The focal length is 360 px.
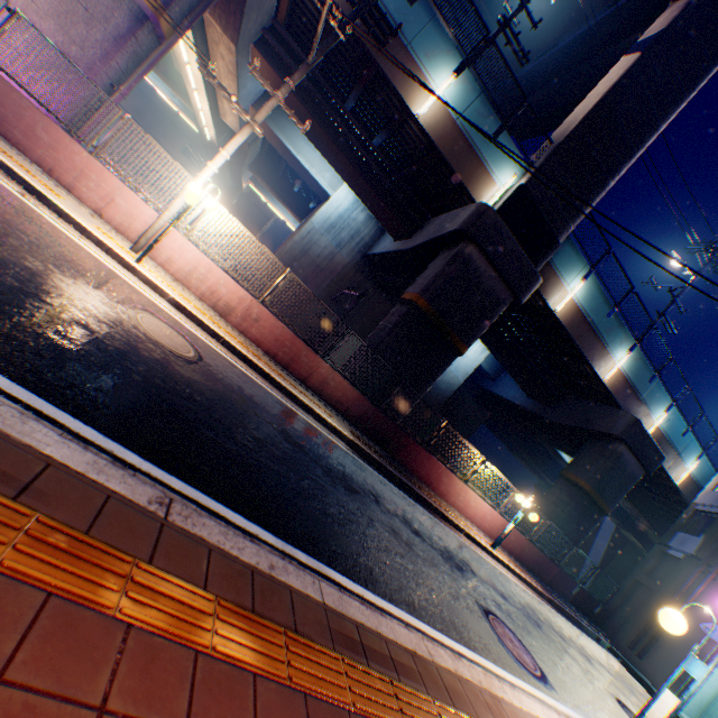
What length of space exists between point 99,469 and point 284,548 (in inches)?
73.2

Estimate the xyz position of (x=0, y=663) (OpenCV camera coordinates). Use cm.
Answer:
(-117, 99, 117)

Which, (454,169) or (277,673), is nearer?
(277,673)

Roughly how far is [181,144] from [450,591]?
55.0 m

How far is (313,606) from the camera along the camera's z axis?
2619 millimetres

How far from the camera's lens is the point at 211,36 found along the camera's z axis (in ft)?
43.7

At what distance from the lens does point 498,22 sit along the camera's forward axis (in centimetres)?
1326

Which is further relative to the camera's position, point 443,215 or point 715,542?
point 715,542

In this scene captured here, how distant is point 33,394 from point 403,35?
1468 centimetres

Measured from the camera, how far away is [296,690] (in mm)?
1927

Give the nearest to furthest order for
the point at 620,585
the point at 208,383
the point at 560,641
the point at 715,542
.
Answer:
1. the point at 208,383
2. the point at 560,641
3. the point at 715,542
4. the point at 620,585

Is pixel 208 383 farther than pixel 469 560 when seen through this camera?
No

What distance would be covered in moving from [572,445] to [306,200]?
27.1m

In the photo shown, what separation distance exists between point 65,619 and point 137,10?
13.4 meters

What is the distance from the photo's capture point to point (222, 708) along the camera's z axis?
1.57m

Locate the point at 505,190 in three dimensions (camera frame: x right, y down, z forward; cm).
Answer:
(571, -659, 1401)

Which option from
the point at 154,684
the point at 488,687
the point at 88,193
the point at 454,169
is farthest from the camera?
the point at 454,169

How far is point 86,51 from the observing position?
9094 millimetres

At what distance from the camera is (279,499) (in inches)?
162

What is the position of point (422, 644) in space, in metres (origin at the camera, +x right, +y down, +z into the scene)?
(0.59, 2.67, 3.36)

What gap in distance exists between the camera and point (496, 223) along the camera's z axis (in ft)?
43.9

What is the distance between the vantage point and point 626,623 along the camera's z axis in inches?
693

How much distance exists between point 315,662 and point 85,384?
2.86 metres
